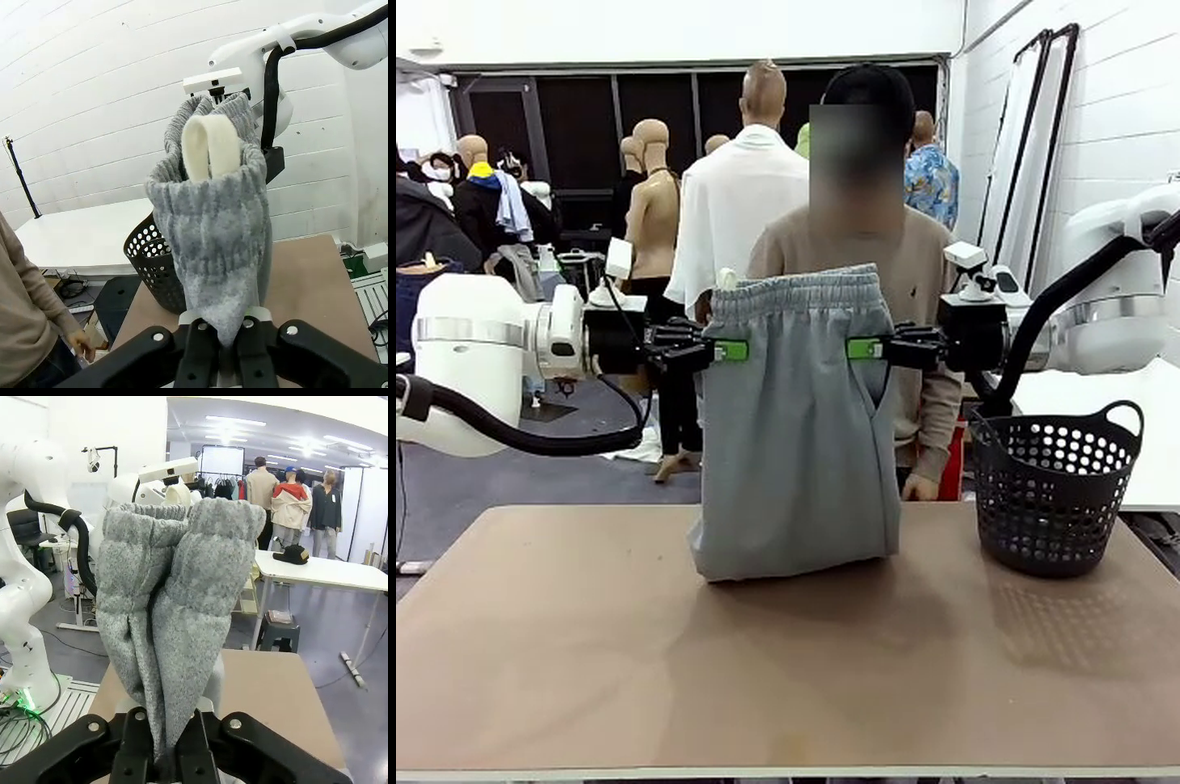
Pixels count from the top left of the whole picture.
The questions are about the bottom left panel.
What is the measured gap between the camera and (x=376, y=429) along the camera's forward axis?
3271mm

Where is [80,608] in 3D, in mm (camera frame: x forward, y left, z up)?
(2523, 1028, -162)

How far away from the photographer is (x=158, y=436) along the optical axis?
3645 mm

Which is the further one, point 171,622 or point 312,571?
point 312,571

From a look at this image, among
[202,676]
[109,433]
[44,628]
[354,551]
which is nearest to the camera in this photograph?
[202,676]

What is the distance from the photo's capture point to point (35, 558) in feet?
10.419

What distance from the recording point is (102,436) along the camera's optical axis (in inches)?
140.33

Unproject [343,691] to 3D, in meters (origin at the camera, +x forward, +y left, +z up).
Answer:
(1.987, -1.183, -0.777)

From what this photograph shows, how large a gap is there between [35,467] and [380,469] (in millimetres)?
6014

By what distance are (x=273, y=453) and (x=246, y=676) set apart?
245.20 inches

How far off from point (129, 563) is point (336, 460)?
7.216 metres

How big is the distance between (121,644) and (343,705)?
223.4 centimetres

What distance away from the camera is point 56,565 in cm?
381.4

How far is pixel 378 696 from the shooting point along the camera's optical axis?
1.921m

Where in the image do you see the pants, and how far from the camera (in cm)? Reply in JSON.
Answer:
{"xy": [170, 615], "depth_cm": 9.4}

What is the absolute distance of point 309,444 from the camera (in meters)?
5.457

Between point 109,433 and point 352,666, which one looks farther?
point 109,433

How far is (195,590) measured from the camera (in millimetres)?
89
